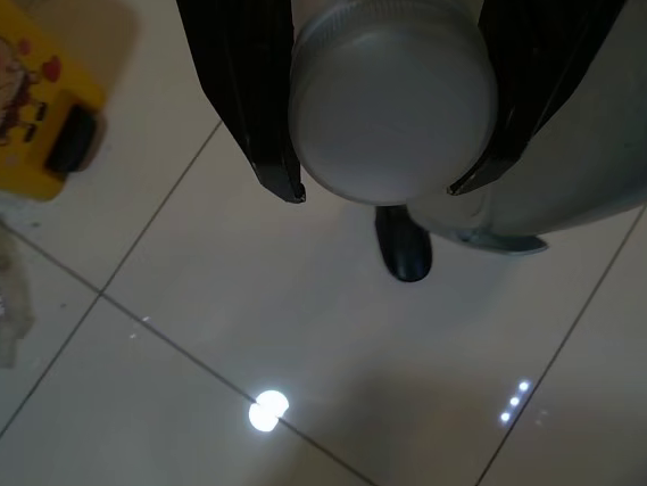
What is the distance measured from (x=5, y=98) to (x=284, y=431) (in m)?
0.51

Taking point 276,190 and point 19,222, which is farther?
point 19,222

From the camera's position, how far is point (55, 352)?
625mm

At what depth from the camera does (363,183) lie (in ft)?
0.29

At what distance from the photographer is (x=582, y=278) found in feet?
1.99

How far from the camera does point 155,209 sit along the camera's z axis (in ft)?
2.13

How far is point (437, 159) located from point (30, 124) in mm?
608

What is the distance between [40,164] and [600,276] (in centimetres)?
76.7

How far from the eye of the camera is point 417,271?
0.61m

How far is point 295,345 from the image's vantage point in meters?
0.61

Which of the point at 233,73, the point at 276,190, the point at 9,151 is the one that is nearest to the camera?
the point at 233,73

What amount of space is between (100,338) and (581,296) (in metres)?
0.67

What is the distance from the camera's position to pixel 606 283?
0.60m

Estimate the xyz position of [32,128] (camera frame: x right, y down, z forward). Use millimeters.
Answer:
(-351, -139, 553)

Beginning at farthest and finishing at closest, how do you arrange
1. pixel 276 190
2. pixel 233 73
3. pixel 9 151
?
pixel 9 151 > pixel 276 190 > pixel 233 73

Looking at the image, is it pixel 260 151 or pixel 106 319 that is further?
pixel 106 319

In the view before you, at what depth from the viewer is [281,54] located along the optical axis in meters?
0.07

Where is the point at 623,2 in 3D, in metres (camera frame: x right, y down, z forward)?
(0.043, -0.034, 0.064)

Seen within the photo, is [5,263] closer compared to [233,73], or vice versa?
[233,73]

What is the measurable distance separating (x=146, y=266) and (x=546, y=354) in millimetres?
568

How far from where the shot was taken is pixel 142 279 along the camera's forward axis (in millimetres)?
640

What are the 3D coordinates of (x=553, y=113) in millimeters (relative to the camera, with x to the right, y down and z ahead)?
(40, -23, 78)

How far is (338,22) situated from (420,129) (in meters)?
0.02
